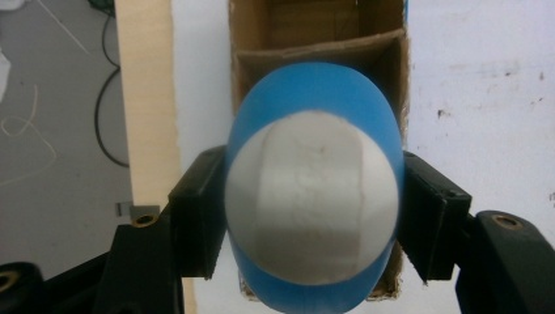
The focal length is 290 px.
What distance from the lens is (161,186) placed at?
0.384 m

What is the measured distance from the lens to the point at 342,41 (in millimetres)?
315

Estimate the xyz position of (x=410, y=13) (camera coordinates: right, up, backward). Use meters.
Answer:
(0.143, 0.155, -0.305)

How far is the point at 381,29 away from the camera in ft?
0.704

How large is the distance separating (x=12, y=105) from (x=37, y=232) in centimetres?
56.1

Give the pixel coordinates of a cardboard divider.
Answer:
[314,50]

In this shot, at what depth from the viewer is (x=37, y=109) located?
3.911ft

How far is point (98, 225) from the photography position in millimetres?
1195

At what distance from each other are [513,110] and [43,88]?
1532mm

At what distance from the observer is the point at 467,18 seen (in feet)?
0.974

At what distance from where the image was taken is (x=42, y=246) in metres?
1.253

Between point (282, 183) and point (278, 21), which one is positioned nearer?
point (282, 183)

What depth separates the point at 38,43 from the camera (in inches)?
45.97

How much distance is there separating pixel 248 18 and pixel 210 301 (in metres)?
0.337

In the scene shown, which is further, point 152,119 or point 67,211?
point 67,211

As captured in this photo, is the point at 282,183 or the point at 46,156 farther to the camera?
the point at 46,156

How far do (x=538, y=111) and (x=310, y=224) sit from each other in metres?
0.352

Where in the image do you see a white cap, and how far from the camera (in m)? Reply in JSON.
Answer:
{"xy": [313, 196], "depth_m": 0.069}

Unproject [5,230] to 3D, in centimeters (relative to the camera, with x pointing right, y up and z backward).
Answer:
(-122.7, -33.3, -127.6)
